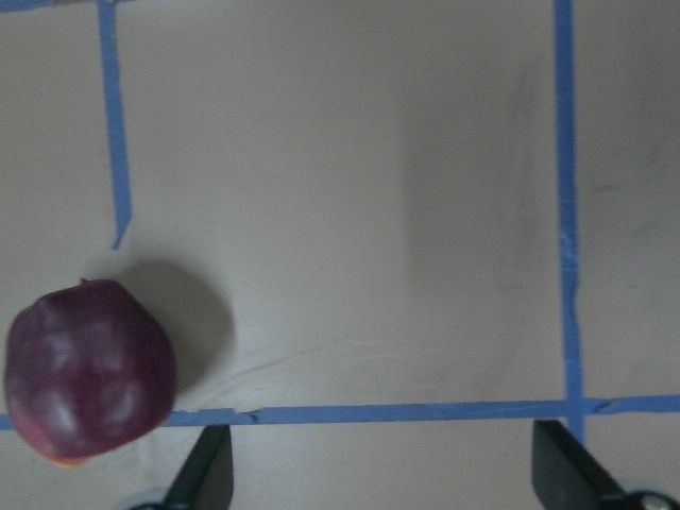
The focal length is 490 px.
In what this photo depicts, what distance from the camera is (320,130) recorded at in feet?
0.846

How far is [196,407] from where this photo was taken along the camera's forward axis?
0.276 meters

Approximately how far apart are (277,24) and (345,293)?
144mm

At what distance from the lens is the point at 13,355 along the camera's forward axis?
23.1cm

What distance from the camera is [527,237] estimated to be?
256 mm

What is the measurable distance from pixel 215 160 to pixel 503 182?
151 millimetres

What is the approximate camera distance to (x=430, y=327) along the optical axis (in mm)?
263

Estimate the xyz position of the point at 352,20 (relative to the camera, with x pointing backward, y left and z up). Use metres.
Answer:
(-0.252, -0.005, 0.120)

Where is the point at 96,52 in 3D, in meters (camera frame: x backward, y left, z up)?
(-0.262, 0.131, 0.108)

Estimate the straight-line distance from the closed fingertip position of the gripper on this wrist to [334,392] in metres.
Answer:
0.112

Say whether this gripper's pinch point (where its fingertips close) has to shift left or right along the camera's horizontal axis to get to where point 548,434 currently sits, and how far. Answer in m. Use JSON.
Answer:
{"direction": "right", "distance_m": 0.044}

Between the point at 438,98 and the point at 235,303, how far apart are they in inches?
5.98

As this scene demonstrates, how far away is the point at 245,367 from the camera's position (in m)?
0.272

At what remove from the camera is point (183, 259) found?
0.269m

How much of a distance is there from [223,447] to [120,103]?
203 millimetres

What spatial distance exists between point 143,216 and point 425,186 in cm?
15.2

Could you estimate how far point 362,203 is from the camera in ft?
0.852

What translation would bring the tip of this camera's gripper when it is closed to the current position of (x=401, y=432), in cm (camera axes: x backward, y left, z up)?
(-10.9, -2.0, -3.9)

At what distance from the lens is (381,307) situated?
26.4cm

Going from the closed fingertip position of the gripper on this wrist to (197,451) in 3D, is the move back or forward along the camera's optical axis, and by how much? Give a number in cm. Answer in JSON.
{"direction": "back", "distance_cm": 3.2}

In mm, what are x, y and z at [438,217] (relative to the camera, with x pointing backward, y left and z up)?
(-258, -50, 20)

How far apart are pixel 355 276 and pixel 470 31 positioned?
0.452ft
